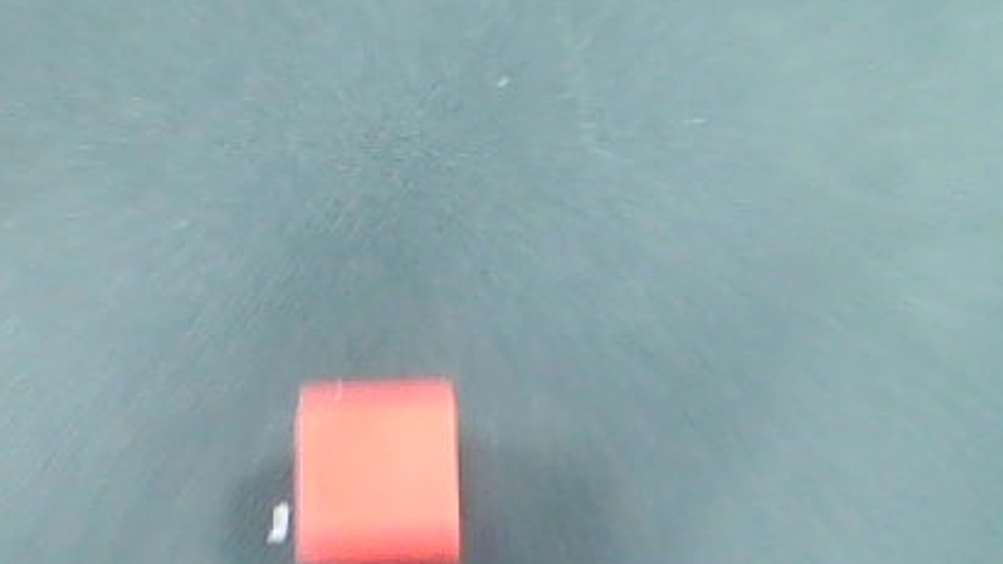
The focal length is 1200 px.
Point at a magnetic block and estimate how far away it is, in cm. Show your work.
Pixel: (377, 511)
Endpoints: (296, 478), (457, 478)
Size in pixels = 457 − 296 = 161 px
Actual size ≈ 3.5 cm
Distance = focal length × actual size / size in pixels = 1200 × 3.5 / 161 = 26.1 cm
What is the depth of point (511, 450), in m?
0.300
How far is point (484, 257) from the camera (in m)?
0.318
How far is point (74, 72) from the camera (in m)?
0.340
